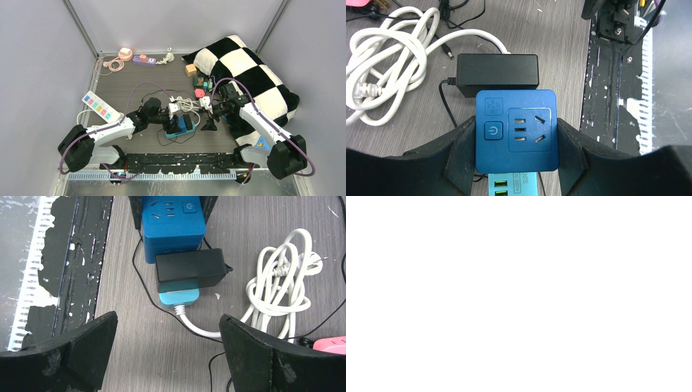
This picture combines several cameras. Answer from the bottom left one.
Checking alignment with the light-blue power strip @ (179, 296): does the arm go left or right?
Easy: right.
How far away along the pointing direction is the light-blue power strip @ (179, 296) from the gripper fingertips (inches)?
2.0 inches forward.
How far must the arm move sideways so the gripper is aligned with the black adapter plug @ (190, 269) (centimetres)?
About 2.2 centimetres right, I think.
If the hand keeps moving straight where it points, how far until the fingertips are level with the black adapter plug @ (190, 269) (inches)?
About 2.0 inches.
